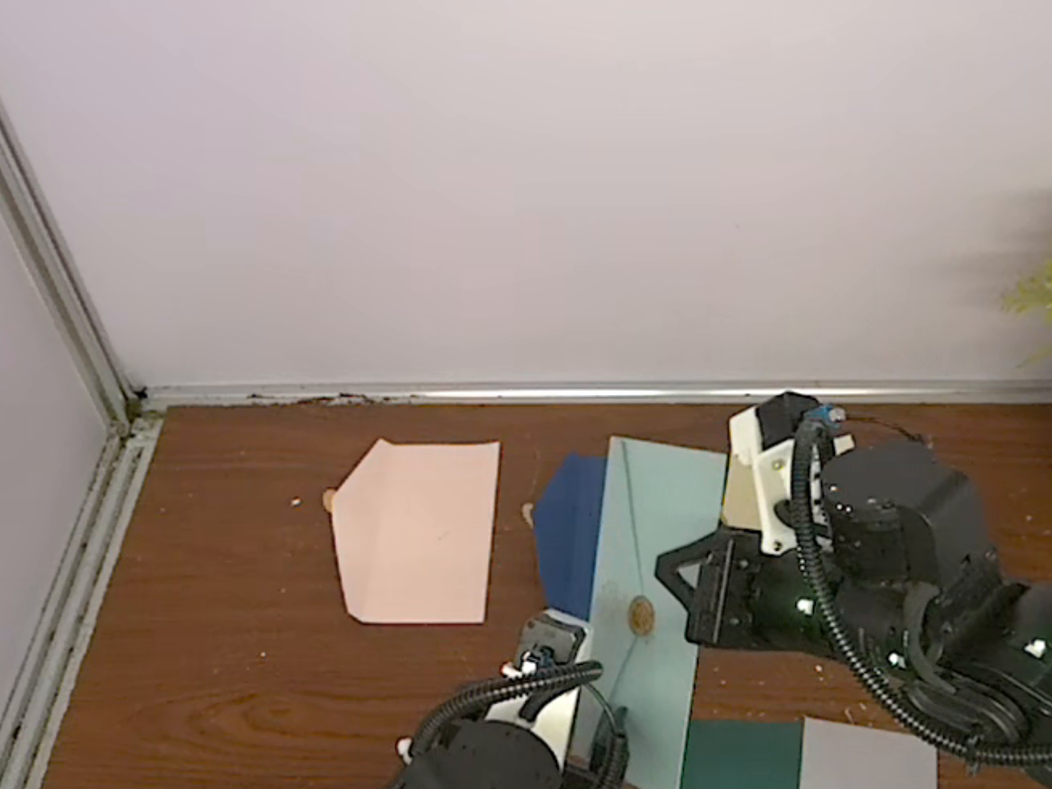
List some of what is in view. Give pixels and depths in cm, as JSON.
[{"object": "pink envelope", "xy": [415, 523], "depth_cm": 112.9}]
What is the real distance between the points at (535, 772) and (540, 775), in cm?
0.3
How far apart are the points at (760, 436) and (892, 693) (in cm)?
18.6
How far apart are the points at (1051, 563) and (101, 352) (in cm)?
97.1
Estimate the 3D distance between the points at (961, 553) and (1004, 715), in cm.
7.5
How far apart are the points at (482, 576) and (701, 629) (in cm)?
47.8
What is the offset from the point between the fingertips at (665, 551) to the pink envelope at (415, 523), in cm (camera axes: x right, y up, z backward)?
-22.3, 1.0, -39.9
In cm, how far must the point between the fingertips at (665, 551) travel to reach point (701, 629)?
10.2
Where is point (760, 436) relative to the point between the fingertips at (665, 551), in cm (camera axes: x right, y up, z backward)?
5.1, 6.9, 6.0
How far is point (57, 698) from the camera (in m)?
1.039
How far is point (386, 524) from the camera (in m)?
1.132
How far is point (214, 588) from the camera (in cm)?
109.1
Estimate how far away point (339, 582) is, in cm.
107.1
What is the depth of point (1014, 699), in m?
0.511
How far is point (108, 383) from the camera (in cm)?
123.4
